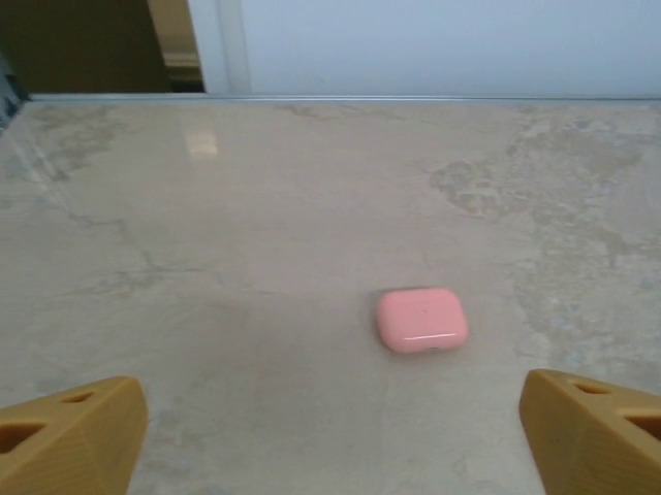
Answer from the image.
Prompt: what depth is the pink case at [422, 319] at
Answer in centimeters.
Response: Roughly 27.1 cm.

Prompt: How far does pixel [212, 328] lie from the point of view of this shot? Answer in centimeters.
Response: Roughly 28.4 cm.

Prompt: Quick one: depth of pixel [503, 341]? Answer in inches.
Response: Roughly 11.1 in.

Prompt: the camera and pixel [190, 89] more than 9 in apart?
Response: Yes.

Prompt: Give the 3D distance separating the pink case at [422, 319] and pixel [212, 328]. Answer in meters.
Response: Roughly 0.147 m.

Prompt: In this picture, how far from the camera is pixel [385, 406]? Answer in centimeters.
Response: Roughly 25.2 cm.

